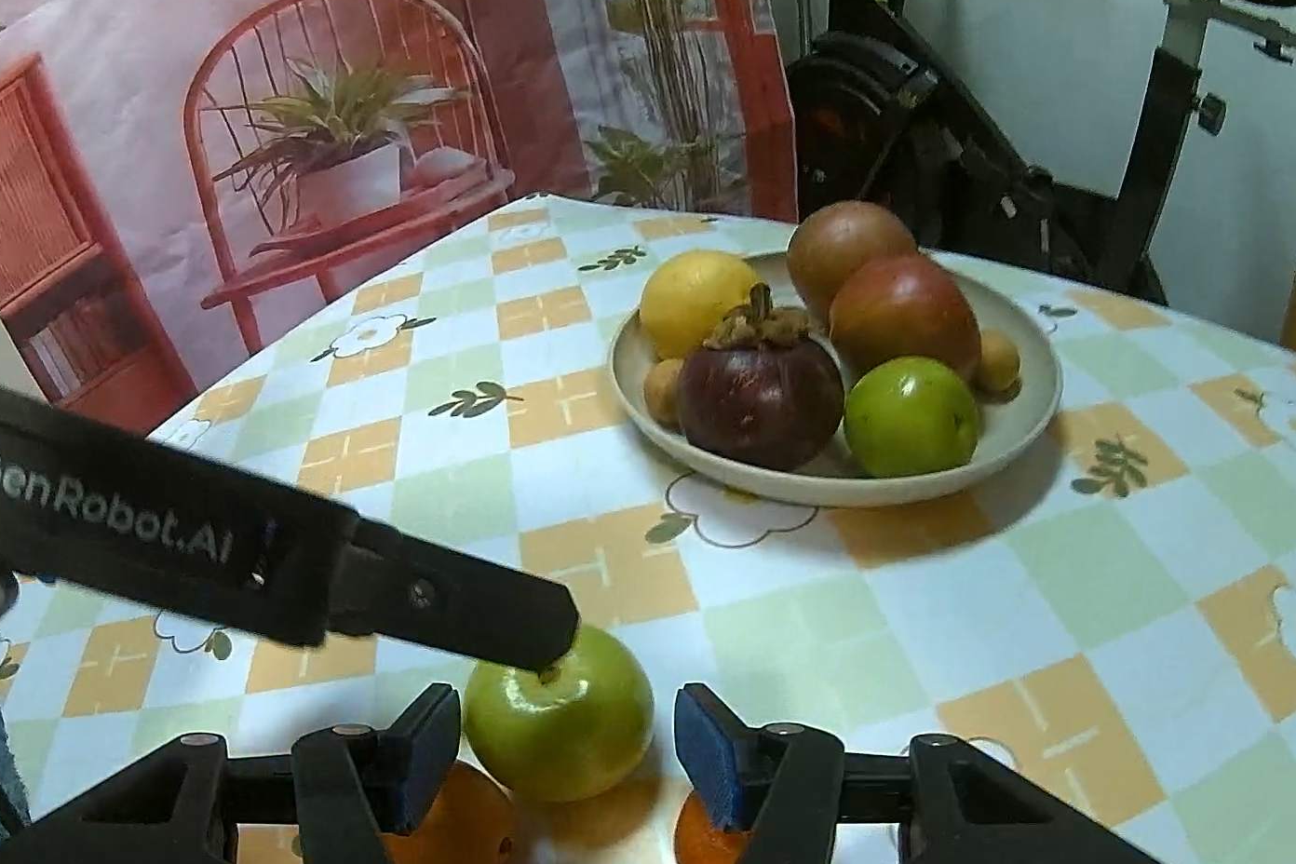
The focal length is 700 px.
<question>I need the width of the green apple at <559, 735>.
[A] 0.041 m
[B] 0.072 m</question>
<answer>A</answer>
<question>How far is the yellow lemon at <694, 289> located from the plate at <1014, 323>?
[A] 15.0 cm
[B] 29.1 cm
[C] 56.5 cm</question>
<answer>A</answer>
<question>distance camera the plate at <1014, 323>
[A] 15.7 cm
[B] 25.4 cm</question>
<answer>B</answer>
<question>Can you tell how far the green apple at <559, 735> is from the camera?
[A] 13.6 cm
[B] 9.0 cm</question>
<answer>A</answer>
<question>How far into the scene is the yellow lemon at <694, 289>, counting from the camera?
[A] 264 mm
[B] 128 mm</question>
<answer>A</answer>
